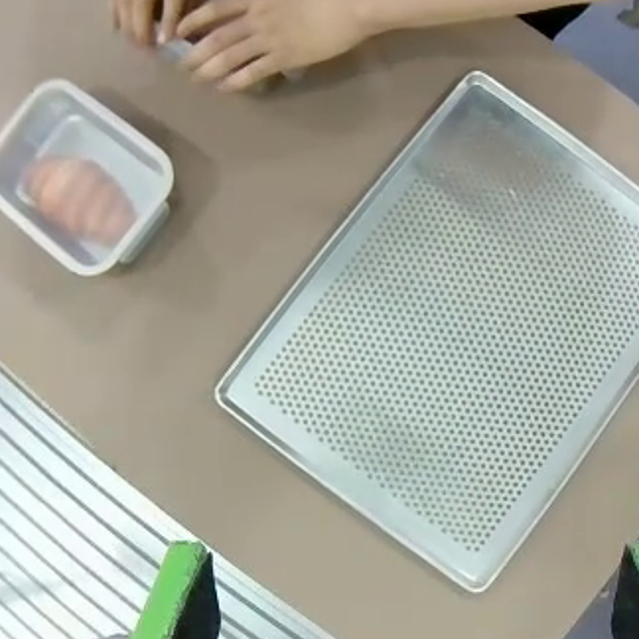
For a 70 centimeters opening, is the perforated metal tray at pixel (470,332) narrow enough? Return a boolean. true
What's the length of the vector from the perforated metal tray at pixel (470,332) to the croissant-like bread at pixel (79,190), in cm? Leave out the unit. 39.1
